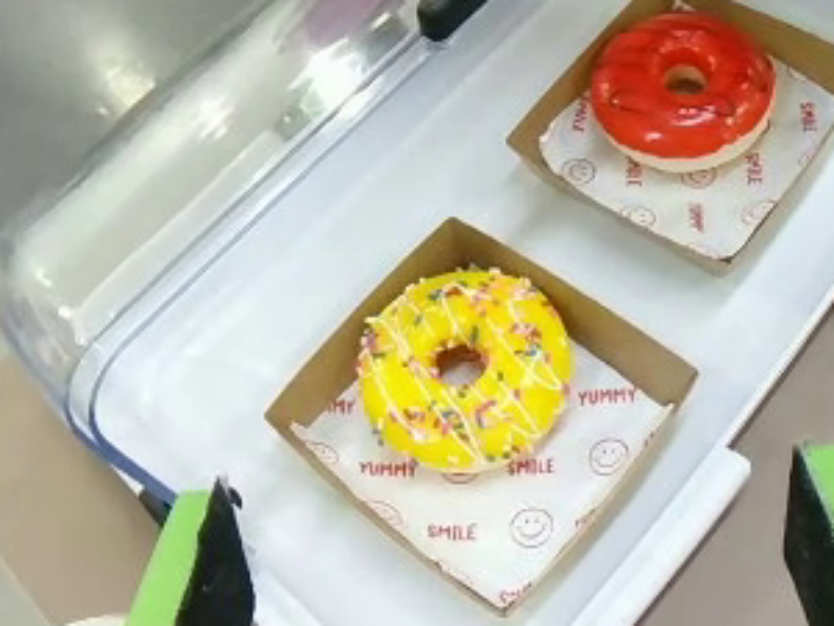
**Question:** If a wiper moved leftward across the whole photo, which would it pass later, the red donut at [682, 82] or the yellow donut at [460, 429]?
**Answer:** the yellow donut

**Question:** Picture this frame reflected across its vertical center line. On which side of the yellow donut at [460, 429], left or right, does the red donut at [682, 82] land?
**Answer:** left

